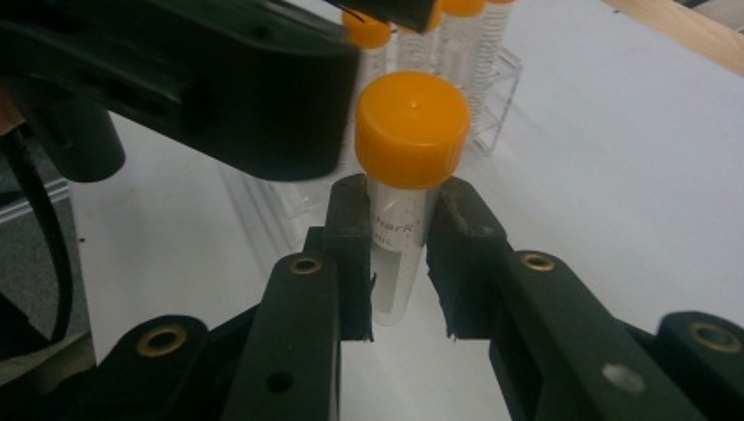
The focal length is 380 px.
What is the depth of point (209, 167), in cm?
26.9
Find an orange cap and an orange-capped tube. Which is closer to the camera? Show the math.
Orange cap: at (367, 32), depth ≈ 15.3 cm
Orange-capped tube: at (427, 134), depth ≈ 5.8 cm
Comparison: 5.8 < 15.3
Closer to the camera: orange-capped tube
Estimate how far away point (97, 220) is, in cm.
24.6
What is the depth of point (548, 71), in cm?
31.9
